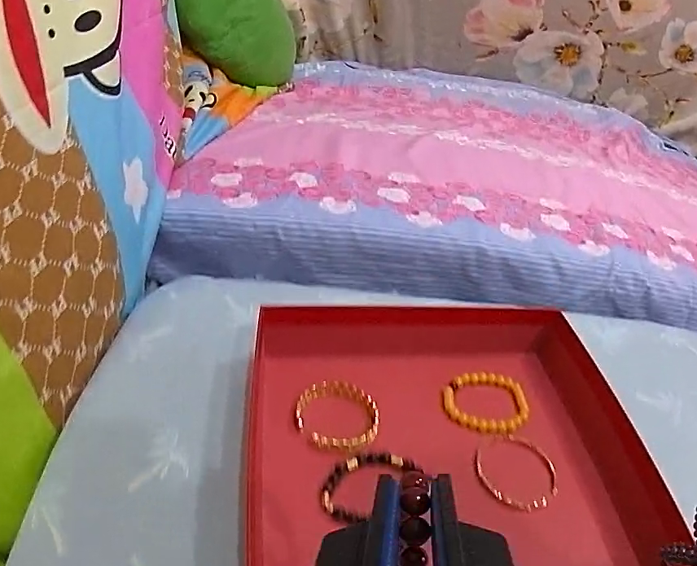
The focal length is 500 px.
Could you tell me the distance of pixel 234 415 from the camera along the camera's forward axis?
0.333 metres

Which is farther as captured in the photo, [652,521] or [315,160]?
[315,160]

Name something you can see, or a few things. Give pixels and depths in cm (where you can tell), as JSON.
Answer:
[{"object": "red tray", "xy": [616, 415], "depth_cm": 29.3}, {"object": "dark red bead bracelet", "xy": [413, 546]}]

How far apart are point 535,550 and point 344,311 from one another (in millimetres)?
211

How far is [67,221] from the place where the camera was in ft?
1.084

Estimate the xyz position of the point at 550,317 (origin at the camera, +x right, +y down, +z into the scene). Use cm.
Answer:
(16.4, 2.5, 38.5)

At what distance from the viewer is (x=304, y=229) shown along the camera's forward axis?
500 millimetres

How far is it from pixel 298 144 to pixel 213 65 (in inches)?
11.45

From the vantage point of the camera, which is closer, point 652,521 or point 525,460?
point 652,521

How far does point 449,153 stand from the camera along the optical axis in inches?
28.19

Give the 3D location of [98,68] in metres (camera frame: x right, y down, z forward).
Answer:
(-0.209, -0.182, 0.351)

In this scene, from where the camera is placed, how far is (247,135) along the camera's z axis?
2.285 feet

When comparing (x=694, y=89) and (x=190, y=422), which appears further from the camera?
(x=694, y=89)

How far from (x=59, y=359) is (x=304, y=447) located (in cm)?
18.9

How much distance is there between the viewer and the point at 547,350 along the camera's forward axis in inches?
15.43

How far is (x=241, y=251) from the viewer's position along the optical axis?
1.665 feet

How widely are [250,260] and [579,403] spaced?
342 millimetres

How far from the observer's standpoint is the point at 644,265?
0.505 m
